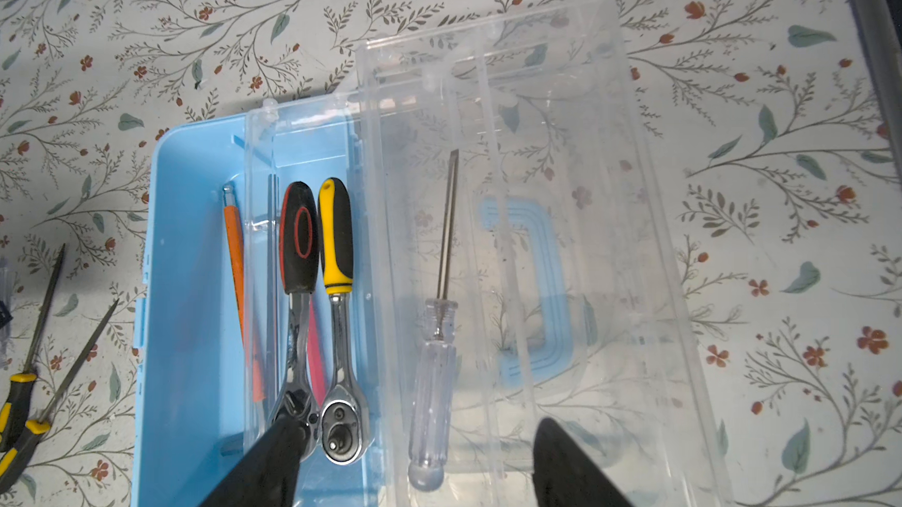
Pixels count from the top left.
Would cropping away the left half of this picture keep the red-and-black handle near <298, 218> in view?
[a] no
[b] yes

[a]

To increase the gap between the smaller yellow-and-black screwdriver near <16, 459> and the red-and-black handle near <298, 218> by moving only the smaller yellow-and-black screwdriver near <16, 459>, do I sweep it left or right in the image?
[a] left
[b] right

[a]

